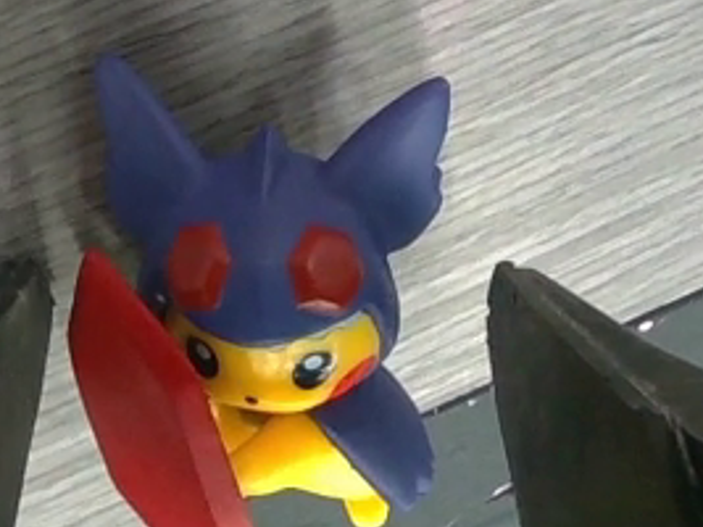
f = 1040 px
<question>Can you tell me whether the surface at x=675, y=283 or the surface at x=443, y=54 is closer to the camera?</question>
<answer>the surface at x=443, y=54</answer>
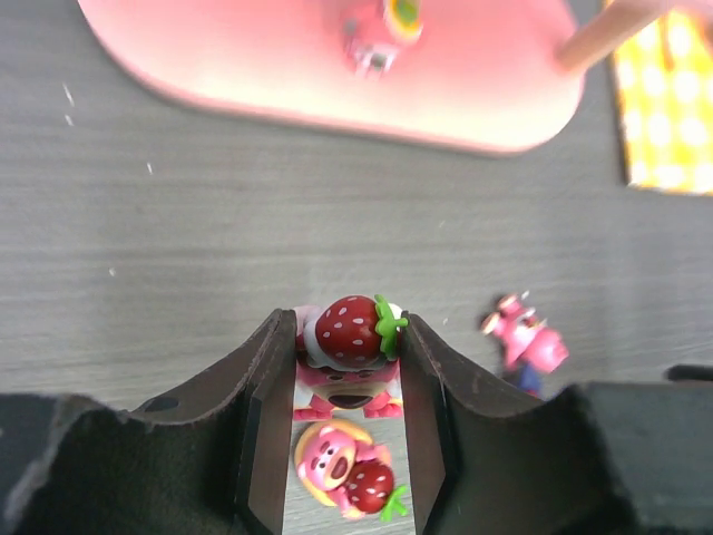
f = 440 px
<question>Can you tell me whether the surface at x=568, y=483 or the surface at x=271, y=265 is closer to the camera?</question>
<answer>the surface at x=568, y=483</answer>
